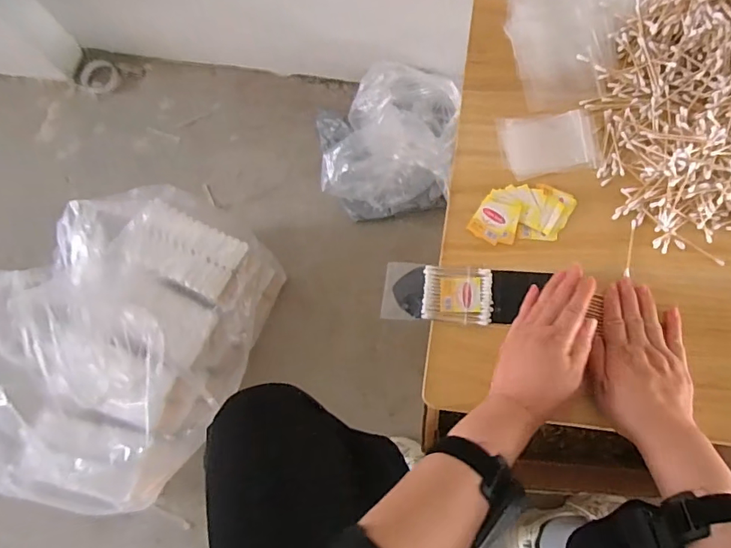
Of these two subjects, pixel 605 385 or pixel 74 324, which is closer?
pixel 605 385

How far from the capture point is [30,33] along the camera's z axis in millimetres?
1301

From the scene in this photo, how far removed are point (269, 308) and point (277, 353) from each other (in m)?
0.098

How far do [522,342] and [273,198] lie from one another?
0.850m

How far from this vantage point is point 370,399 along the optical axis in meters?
1.040

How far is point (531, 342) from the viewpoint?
1.417ft

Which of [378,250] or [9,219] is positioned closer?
[378,250]

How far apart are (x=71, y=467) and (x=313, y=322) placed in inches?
18.89

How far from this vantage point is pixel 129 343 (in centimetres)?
81.9

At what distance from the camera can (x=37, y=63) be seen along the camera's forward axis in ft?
4.497

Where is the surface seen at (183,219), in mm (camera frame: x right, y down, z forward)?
(-323, -98, 945)

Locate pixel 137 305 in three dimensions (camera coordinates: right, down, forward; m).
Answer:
(-0.398, 0.060, 0.930)

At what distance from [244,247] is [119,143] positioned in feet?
2.056

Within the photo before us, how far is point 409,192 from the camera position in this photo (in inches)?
40.72

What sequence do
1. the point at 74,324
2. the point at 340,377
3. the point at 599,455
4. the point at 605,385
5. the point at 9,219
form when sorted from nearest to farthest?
the point at 605,385 → the point at 599,455 → the point at 74,324 → the point at 340,377 → the point at 9,219

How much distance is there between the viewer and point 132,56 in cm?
139.3

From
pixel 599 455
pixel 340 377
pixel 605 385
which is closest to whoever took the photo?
pixel 605 385

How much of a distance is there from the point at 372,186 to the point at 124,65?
792mm

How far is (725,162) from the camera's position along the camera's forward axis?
1.587ft

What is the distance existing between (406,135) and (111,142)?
77.6 cm

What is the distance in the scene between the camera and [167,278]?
3.051 ft

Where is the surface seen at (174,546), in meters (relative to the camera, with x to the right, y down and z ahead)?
(-0.343, 0.507, 0.926)
